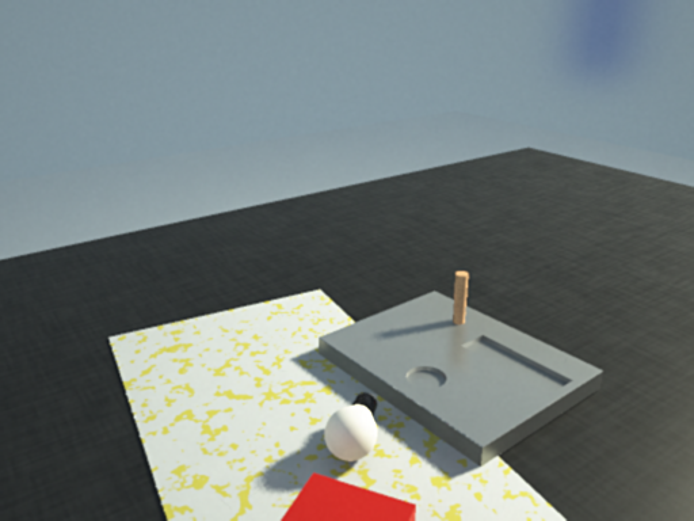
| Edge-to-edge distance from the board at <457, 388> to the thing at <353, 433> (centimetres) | 2.4 |
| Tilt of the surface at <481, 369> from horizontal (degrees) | 0 |
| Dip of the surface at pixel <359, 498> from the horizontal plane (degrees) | 0 |
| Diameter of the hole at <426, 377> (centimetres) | 3.1 |
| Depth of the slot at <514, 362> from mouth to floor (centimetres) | 0.5 |
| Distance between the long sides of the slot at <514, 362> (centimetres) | 2.8 |
